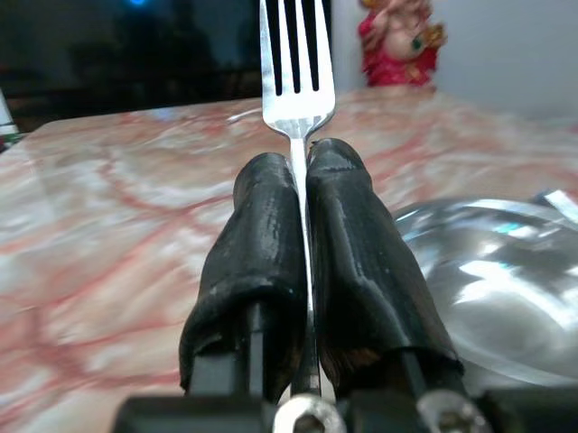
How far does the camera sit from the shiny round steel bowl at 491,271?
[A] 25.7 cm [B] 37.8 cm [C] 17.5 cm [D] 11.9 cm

A

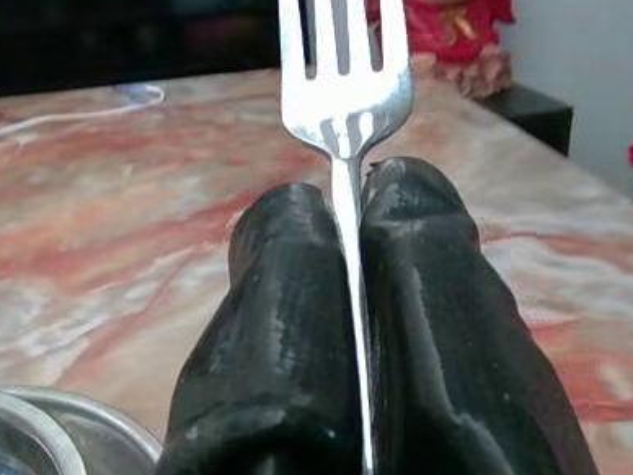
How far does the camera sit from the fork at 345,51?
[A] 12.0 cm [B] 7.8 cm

A

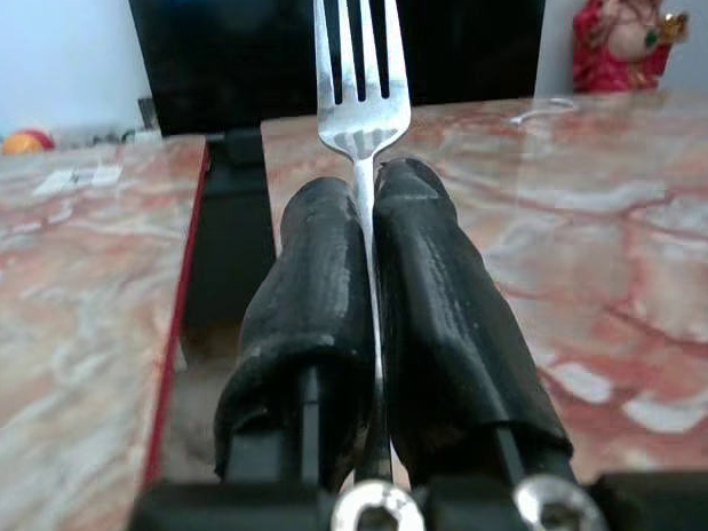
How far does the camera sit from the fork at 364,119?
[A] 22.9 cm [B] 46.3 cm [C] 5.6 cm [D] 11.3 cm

D

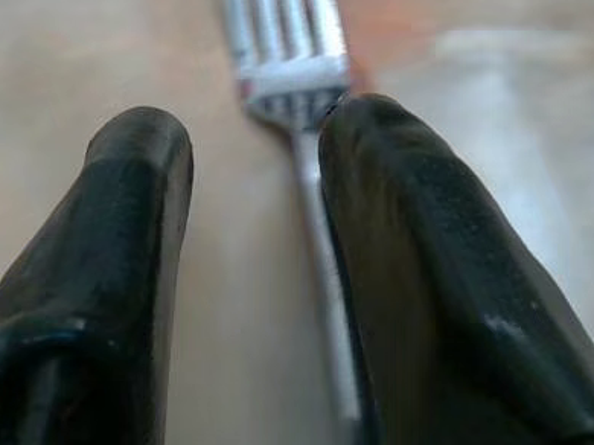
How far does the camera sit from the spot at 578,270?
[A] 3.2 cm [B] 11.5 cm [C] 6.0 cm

B

